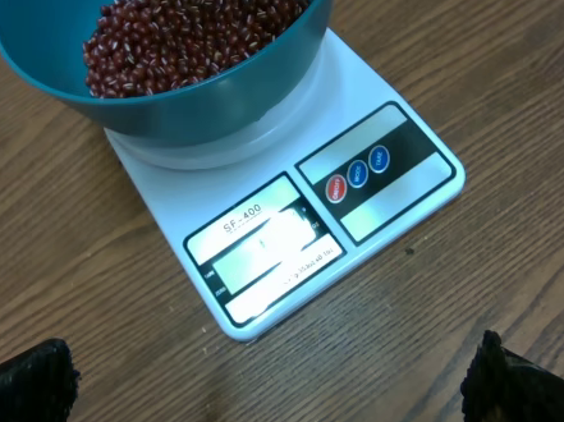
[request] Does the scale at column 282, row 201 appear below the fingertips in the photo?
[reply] No.
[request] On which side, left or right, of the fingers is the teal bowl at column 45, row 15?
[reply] For the teal bowl at column 45, row 15, it's left.
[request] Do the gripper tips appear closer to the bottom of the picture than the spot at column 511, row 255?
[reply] Yes.
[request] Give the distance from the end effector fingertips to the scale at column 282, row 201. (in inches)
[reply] It measures 5.3 in.
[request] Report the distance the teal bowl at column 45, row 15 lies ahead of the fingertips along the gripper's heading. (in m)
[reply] Something like 0.172 m.
